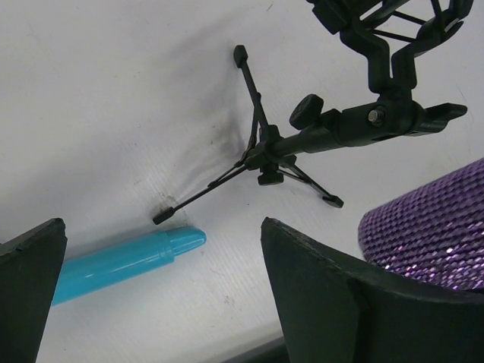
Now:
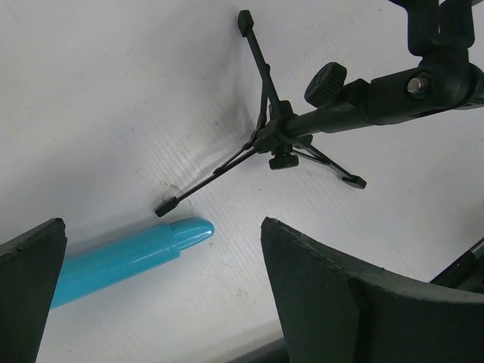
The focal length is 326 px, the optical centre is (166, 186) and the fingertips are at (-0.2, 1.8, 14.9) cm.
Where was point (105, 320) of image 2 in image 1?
[100, 320]
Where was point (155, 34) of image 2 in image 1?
[160, 61]
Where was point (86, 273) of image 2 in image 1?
[84, 274]
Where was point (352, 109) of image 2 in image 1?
[327, 133]
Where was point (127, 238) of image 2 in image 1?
[125, 243]
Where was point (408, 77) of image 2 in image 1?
[368, 109]
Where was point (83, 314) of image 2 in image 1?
[79, 313]
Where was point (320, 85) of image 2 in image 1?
[302, 112]
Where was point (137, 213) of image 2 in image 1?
[135, 220]
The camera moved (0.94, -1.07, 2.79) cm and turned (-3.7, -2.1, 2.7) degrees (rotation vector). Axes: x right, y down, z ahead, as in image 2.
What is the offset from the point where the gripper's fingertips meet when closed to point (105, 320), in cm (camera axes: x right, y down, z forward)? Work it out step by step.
Match in image 1: (100, 320)
Lens distortion: small
Without the rotation = (100, 320) rotated by (3.7, 2.1, -2.7) degrees = (119, 298)
Parallax in y = 298 − 320 = -22 px
Pixels from centre = 298 − 186 = 112 px
Depth = (focal length × move down − pixels from centre × move ahead) / parallax = (326 × (-1.07) − 112 × 2.79) / (-22) = (-348.82 − 312.48) / (-22) = -661.3 / (-22) = 30.1 cm
Right of the camera = (x − centre x) × depth / focal length = (105 − 166) × 30.1 / 326 = -5.6 cm
Down from the camera = (y − centre y) × depth / focal length = (320 − 186) × 30.1 / 326 = 12.4 cm
Offset = (right, down, depth) − fingertips = (-5.6, 12.4, 30.1) − (-0.2, 1.8, 14.9) = (-5.4, 10.6, 15.2) cm
Would the fingertips close on that exact spot? no
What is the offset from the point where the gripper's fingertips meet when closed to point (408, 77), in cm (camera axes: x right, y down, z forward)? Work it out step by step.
Match in image 1: (368, 109)
Lens distortion: small
Without the rotation = (368, 109) rotated by (3.7, 2.1, -2.7) degrees = (384, 74)
Parallax in x = 384 − 408 = -24 px
Pixels from centre = 384 − 166 = 218 px
Depth = (focal length × move right − pixels from centre × move ahead) / parallax = (326 × 0.94 − 218 × 2.79) / (-24) = (306.44 − 608.22) / (-24) = -301.78 / (-24) = 12.6 cm
Right of the camera ≈ 9.6 cm
Down from the camera ≈ -4.3 cm
Offset = (right, down, depth) − fingertips = (9.6, -4.3, 12.6) − (-0.2, 1.8, 14.9) = (9.8, -6.1, -2.3) cm
Would the fingertips close on that exact spot? no
